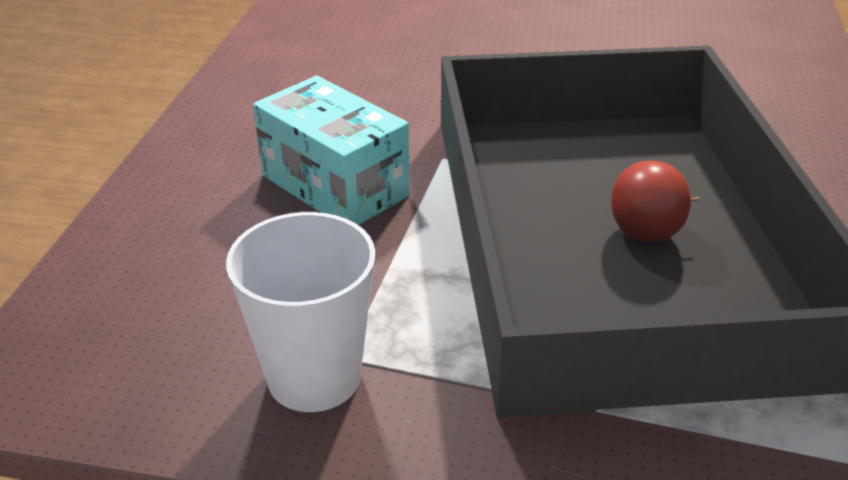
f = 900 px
> Determine whether the box located at (x=333, y=149) is positioned farther from the camera than the cup located at (x=305, y=333).
A) No B) Yes
B
> Compute the depth of the surface at (x=255, y=232) in camera coordinates.
A) 0.586 m B) 0.312 m C) 2.061 m D) 1.099 m
A
> Which object lies further away from the lens, the surface at (x=519, y=397) or the surface at (x=644, y=39)?
A) the surface at (x=644, y=39) B) the surface at (x=519, y=397)
A
